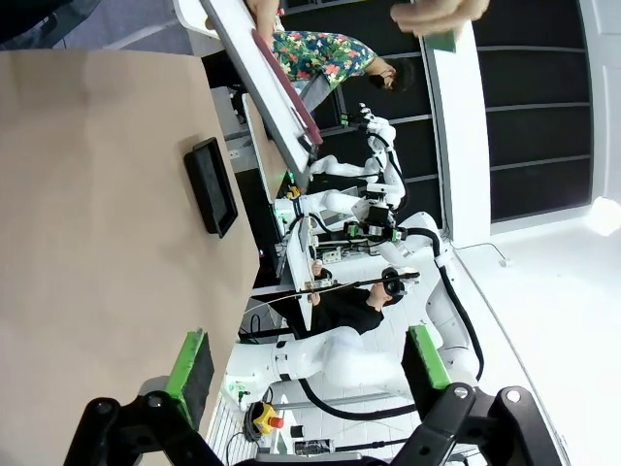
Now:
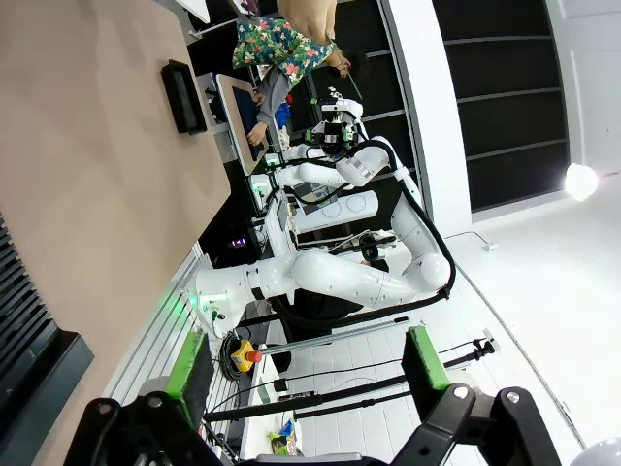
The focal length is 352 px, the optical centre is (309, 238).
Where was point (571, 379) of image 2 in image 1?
[572, 412]
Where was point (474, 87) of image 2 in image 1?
[505, 97]
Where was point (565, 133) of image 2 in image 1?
[590, 149]
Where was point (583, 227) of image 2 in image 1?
[600, 250]
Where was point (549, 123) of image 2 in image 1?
[576, 139]
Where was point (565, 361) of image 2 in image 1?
[568, 394]
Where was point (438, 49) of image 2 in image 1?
[470, 56]
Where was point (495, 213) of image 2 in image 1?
[514, 225]
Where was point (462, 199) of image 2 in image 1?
[482, 210]
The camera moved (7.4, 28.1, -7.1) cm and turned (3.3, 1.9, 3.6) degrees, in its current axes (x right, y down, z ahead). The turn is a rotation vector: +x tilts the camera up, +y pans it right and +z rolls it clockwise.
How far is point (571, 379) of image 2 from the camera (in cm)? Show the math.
Same point in image 1: (572, 412)
Lens distortion: too large to triangulate
Depth ≈ 209.9 cm
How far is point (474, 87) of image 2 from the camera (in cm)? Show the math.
Same point in image 1: (505, 97)
Lens distortion: too large to triangulate
Depth ≈ 434.8 cm
